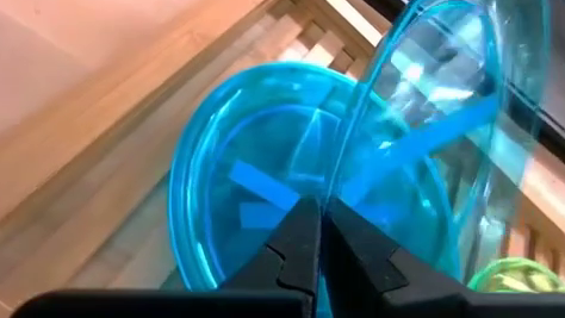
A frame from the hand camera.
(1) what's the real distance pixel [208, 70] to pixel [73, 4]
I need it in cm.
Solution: 6.7 centimeters
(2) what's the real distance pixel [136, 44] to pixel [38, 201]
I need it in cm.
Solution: 8.5 centimeters
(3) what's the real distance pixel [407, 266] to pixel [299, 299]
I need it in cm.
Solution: 3.7 centimeters
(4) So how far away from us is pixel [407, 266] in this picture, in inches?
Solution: The camera is 2.6 inches from pixel [407, 266].
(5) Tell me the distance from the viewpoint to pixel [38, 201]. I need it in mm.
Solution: I'd say 142 millimeters.
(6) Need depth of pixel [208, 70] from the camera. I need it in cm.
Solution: The camera is 19.0 centimeters from pixel [208, 70].
